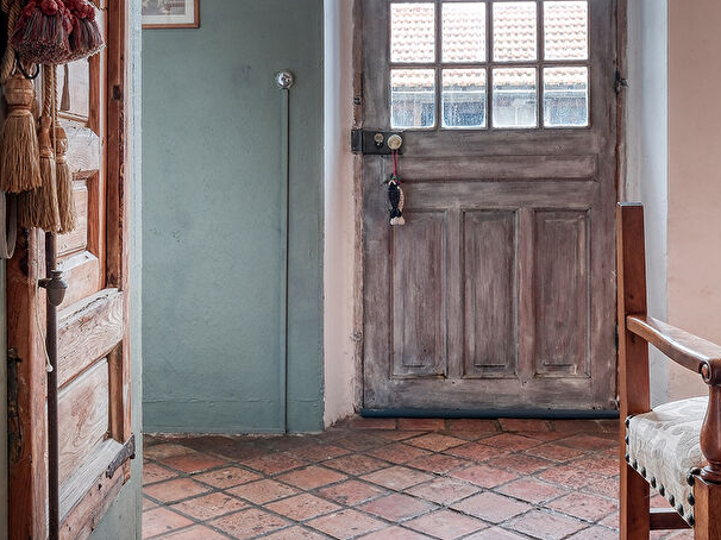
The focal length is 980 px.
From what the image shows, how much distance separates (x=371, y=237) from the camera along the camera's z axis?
13.5ft

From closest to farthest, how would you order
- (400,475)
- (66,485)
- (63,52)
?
(63,52)
(66,485)
(400,475)

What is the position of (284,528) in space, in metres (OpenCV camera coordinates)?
(-0.20, 0.72, 2.86)

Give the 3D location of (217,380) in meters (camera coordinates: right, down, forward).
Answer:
(-0.54, 0.42, 3.94)

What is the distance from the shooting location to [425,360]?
412 cm

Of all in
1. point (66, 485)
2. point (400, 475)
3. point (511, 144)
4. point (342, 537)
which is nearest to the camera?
point (66, 485)

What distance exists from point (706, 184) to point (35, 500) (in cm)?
278

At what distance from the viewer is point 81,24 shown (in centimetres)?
158

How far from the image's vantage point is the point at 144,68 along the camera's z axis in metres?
3.88

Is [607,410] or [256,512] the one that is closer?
[256,512]

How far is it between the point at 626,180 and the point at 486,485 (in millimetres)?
1506

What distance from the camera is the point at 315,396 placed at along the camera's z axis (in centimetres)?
389

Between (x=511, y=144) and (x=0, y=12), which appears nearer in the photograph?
(x=0, y=12)

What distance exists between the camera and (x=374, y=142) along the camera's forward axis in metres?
4.05

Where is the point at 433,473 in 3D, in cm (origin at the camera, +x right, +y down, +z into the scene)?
(26, 68, 334)

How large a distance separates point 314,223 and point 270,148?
0.33 meters

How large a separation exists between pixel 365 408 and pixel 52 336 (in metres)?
2.53

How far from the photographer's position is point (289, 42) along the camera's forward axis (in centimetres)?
376

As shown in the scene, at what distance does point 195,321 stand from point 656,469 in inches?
98.7

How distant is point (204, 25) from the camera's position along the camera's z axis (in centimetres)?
383

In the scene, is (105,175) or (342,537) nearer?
(105,175)

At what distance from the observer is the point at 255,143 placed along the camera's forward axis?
3.83 m

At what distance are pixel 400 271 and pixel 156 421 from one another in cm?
111
